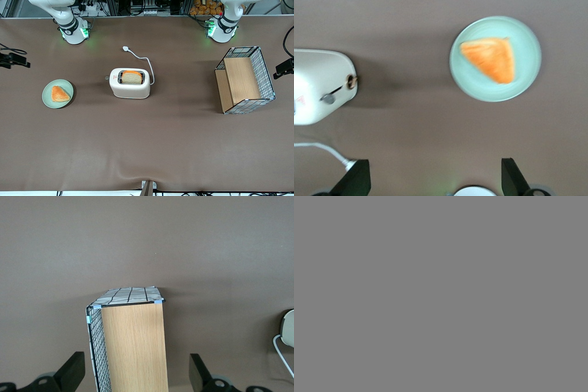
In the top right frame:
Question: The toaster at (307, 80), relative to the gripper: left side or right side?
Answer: Left.

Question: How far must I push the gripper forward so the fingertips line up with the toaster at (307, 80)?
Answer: 29.1 centimeters.

